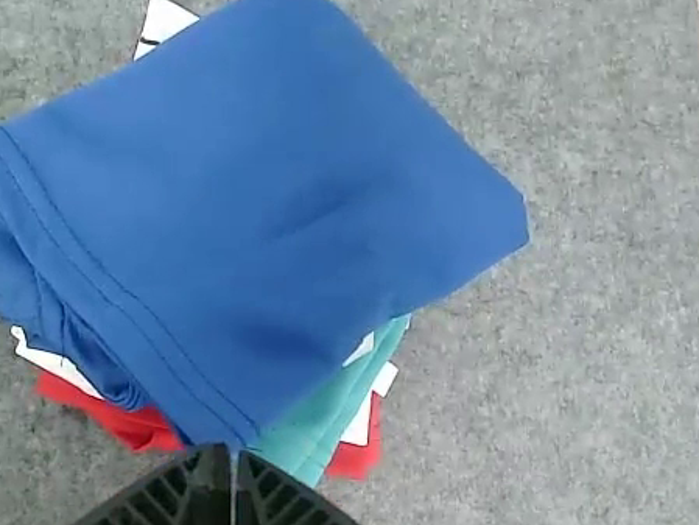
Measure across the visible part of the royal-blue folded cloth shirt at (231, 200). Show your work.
Actual size ≈ 17.1 cm
Endpoints: (33, 345), (402, 77)
Apparent size = √((402 - 33)² + (345 - 77)²) = 456 px
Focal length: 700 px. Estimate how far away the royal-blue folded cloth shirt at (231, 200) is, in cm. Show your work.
Depth = focal length × actual size / apparent size = 700 × 17.1 / 456 = 26.3 cm
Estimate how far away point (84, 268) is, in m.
0.232
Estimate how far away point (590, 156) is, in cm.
39.5
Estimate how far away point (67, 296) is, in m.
0.228
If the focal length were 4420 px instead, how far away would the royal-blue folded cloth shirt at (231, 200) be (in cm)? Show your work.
Depth = focal length × actual size / apparent size = 4420 × 17.1 / 456 = 165.8 cm
